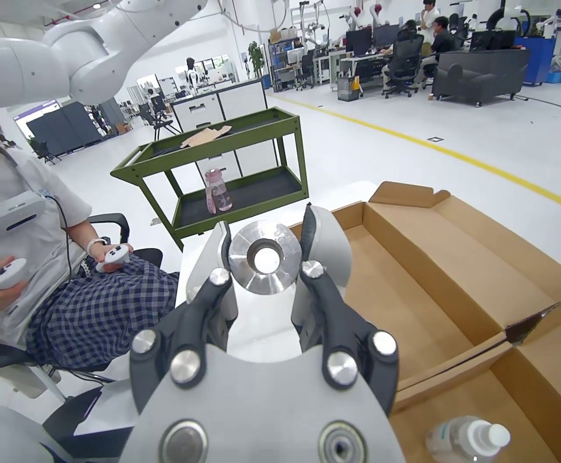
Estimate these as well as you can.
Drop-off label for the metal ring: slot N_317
Does the surface at (365, 86) appear closer to the camera than the surface at (169, 265) in this picture? Answer yes or no.
no
Going by depth from the camera, is the surface at (187, 170) the nearer one relative to the green cart located at (219, 147)? Answer yes or no.
no
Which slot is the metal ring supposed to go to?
Slot N_317
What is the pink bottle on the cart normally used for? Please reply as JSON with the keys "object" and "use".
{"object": "pink bottle", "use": "holding drinks"}
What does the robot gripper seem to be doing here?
Holding a round metal part
Where along the depth axis is the surface at (80, 409), counting from the camera? Tell me briefly.
About 0.527m.
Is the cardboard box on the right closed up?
No, it's open.
How distant is the green cart located at (219, 147) from the surface at (134, 306)? Tell me briefly.
It comes to 0.572m.
